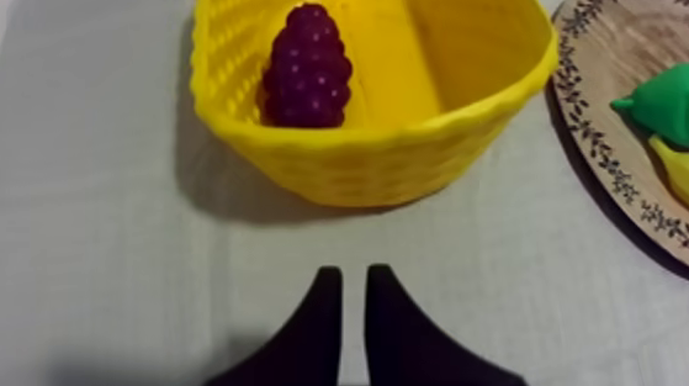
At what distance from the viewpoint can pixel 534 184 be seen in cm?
31.5

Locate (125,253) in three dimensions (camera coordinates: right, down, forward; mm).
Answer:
(-152, 42, 304)

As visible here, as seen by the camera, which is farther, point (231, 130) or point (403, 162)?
point (403, 162)

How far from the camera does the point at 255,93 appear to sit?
0.320 metres

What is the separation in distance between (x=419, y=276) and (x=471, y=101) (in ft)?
0.414

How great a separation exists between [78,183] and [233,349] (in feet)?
0.590

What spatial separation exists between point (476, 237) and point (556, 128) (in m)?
0.112

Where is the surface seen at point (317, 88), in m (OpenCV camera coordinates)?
(-0.016, -0.064, 0.286)

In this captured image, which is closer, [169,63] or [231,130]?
[231,130]

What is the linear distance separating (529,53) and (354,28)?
0.170m

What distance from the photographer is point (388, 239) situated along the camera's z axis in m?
0.304

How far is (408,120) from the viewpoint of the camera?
13.23 inches

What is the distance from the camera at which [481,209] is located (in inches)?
12.20

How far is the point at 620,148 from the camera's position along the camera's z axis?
31.5 centimetres

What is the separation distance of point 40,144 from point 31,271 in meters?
0.113

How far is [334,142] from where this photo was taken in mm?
204

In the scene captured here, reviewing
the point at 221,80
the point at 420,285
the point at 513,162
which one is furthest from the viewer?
the point at 513,162

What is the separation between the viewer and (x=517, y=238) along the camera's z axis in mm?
300

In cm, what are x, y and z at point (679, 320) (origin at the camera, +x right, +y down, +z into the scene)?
(23.7, 9.1, 26.7)

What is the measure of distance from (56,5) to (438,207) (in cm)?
44.3

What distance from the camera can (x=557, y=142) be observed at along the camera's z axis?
0.329 metres

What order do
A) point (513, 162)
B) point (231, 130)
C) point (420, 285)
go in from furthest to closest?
point (513, 162)
point (420, 285)
point (231, 130)

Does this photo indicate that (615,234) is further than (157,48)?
No
